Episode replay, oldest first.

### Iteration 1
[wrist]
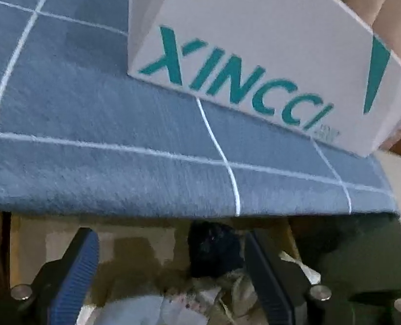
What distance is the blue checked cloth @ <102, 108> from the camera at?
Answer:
155 millimeters
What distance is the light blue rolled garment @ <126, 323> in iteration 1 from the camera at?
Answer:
262 millimeters
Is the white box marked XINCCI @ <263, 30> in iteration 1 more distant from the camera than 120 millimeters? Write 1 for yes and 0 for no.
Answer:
1

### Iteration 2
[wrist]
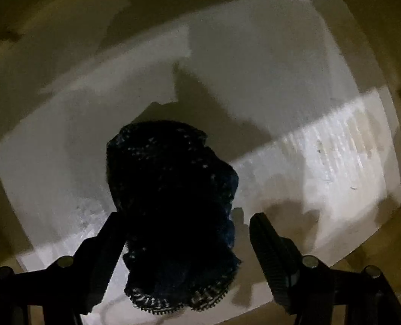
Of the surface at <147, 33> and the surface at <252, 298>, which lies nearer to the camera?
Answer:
the surface at <147, 33>
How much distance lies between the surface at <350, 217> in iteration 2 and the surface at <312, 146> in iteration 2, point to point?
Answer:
71 millimeters
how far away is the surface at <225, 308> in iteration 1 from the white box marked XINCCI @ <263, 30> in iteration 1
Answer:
292 millimeters
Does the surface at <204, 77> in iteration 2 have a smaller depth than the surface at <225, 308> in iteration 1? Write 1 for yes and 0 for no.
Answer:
1
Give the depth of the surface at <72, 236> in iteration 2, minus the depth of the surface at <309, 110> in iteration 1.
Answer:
-93 millimeters
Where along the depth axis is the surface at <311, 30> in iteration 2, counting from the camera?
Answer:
127 millimeters
